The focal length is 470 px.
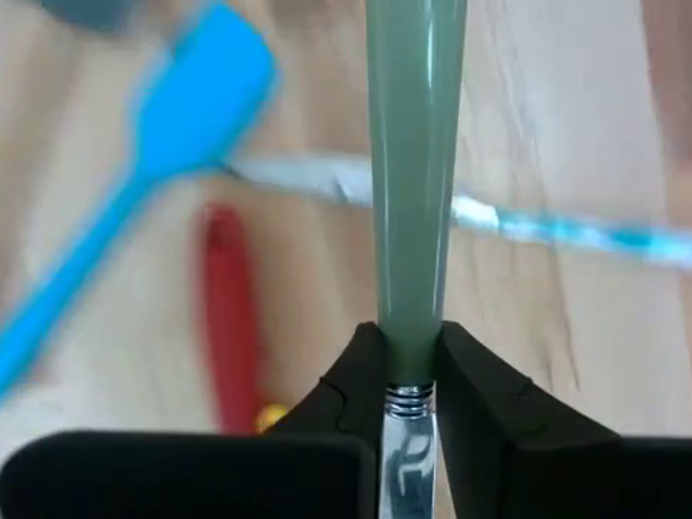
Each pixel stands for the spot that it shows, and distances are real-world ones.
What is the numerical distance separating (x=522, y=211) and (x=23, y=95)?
0.201 meters

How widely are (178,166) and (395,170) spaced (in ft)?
0.419

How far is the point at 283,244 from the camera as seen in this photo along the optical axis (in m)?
0.187

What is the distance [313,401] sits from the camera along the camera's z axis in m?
0.067

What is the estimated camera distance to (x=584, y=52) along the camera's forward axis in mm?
163

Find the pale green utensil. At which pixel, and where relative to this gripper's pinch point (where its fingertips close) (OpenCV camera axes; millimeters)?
(414, 173), offset (-4, -33, -30)

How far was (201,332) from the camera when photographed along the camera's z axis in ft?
0.630

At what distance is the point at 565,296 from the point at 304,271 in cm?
10.3

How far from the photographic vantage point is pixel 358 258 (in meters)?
0.184

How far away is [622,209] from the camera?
0.169 meters

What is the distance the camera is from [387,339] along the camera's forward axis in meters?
0.095

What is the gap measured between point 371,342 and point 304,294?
0.101 metres

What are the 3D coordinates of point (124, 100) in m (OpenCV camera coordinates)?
(-0.086, -0.062, 0.185)

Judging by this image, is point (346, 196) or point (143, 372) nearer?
point (346, 196)

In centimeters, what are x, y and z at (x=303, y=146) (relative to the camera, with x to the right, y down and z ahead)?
(-1.6, -4.3, 18.0)

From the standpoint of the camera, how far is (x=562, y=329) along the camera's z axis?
17.9 centimetres

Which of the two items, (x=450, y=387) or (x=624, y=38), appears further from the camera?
(x=624, y=38)

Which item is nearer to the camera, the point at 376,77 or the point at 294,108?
the point at 376,77
